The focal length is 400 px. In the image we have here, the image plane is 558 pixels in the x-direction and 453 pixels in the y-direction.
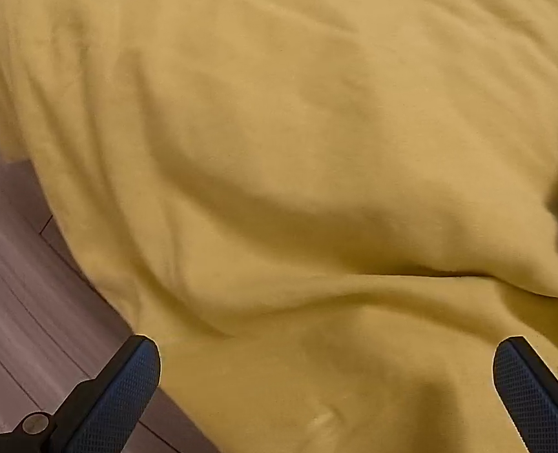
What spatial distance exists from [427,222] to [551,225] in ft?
0.20

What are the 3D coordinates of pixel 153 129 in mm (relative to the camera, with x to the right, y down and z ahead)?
(-70, -53, 211)

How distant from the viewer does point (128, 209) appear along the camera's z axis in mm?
228

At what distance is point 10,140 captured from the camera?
1.294 feet

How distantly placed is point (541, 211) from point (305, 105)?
0.400 feet

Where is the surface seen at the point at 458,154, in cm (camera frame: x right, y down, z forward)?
(8.0, -3.3, 16.6)

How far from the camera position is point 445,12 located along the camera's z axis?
20.1cm

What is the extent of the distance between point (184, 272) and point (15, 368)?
0.66 m

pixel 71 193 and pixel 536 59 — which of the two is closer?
pixel 536 59

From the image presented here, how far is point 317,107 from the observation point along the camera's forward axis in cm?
18.3

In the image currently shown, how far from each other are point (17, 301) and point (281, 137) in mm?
717

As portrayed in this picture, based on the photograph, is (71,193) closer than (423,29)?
No

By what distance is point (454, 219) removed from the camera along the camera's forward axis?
157 millimetres

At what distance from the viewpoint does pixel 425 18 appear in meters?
0.20

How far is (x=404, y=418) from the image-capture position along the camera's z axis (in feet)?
0.46

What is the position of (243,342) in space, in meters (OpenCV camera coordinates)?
(-0.020, 0.062, 0.211)

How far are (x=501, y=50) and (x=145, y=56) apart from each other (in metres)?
0.21

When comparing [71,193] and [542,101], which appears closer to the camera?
[542,101]

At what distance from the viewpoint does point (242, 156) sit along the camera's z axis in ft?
0.63

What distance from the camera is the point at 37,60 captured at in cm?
24.7

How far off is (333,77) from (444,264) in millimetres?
102
